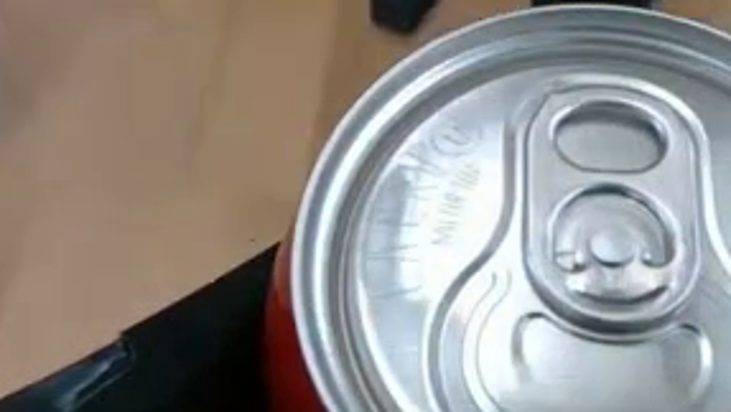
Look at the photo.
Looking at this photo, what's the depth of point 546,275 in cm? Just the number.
7
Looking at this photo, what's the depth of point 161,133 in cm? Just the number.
34
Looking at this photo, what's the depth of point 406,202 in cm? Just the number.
7
